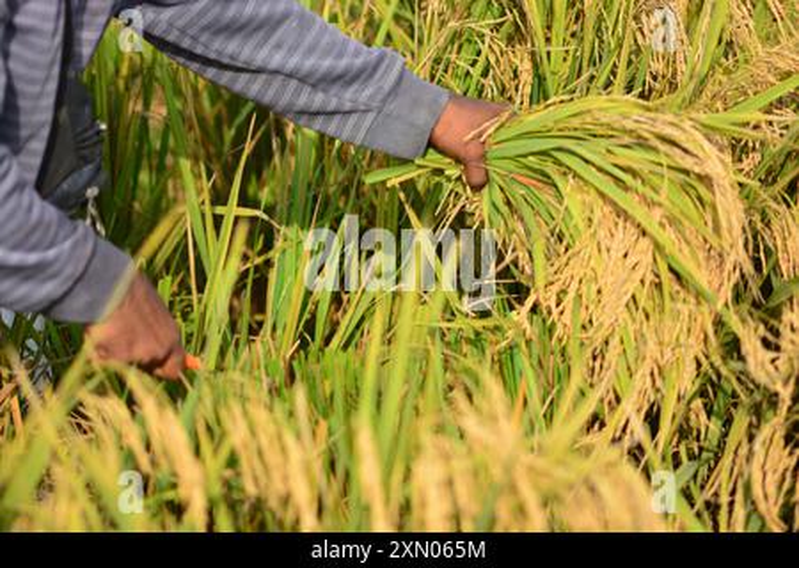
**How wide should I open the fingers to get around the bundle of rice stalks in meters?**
0.27

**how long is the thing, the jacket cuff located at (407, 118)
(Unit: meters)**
0.09

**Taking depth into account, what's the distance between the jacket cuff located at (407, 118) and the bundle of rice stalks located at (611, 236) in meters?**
0.26

